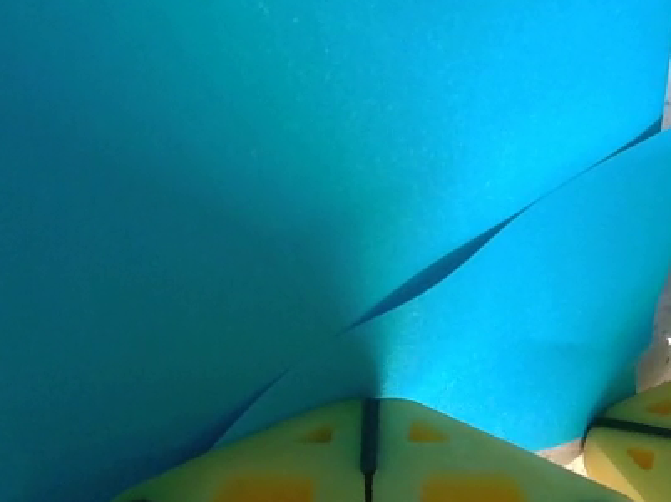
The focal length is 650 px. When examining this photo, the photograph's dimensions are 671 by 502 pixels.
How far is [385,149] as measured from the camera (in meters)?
0.072

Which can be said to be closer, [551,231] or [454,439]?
[454,439]

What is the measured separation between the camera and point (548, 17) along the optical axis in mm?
76

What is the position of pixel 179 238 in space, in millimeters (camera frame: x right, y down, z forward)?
(-15, -1, 64)

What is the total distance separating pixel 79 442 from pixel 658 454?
0.117m

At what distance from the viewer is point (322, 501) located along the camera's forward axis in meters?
0.067

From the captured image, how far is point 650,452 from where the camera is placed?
0.137 metres

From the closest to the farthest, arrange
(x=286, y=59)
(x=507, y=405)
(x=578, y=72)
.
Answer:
(x=286, y=59) < (x=578, y=72) < (x=507, y=405)

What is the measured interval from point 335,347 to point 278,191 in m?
0.025

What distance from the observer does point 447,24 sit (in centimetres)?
6.8

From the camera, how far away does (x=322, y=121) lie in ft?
0.216

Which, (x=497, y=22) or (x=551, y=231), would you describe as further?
(x=551, y=231)

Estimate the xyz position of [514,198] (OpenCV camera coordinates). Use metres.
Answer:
(0.025, -0.007, 0.090)

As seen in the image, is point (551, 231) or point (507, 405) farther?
point (507, 405)

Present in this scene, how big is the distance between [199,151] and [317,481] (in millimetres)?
37

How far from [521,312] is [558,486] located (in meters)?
0.040

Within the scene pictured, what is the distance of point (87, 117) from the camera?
0.053 meters

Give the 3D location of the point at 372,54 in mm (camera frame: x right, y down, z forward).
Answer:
(4, -20, 65)

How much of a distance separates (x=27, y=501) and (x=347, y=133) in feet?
0.164

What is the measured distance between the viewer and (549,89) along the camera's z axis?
0.270 ft

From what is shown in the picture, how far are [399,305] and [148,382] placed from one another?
0.033m

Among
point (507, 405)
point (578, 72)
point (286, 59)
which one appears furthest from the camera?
point (507, 405)

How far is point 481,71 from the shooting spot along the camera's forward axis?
7.4cm
